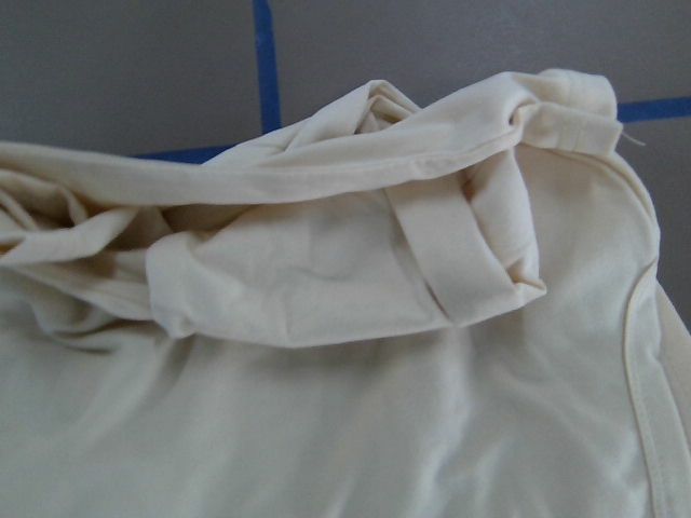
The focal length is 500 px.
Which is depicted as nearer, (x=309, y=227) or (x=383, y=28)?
(x=309, y=227)

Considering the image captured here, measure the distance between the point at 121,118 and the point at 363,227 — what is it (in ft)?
0.484

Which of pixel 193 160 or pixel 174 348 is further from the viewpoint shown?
pixel 193 160

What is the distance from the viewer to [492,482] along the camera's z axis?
0.205m

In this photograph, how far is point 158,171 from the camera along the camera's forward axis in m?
0.177

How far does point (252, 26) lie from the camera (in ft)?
0.855

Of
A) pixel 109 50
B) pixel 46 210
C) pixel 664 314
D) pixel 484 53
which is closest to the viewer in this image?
pixel 46 210

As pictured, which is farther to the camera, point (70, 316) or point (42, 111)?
point (42, 111)

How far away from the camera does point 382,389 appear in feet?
0.706

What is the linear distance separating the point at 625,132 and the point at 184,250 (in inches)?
8.15

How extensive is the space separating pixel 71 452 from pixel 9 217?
0.340ft

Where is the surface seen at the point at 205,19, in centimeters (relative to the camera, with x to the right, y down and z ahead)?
(-7.5, -12.6, 26.4)

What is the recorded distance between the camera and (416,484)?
0.207 meters

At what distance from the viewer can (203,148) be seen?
0.824 feet

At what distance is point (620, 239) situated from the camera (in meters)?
0.210

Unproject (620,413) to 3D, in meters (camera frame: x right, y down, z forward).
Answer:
(0.113, 0.065, 0.205)

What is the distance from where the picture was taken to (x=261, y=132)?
0.820 ft

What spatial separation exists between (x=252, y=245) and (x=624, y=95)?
19.0cm

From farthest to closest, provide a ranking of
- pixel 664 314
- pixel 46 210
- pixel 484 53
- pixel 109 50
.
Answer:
pixel 109 50
pixel 484 53
pixel 664 314
pixel 46 210

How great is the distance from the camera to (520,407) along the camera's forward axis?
210 mm

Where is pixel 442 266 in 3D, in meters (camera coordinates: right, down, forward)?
(0.037, 0.003, 0.195)

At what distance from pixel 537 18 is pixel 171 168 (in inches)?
7.54

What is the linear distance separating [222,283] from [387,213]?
71mm
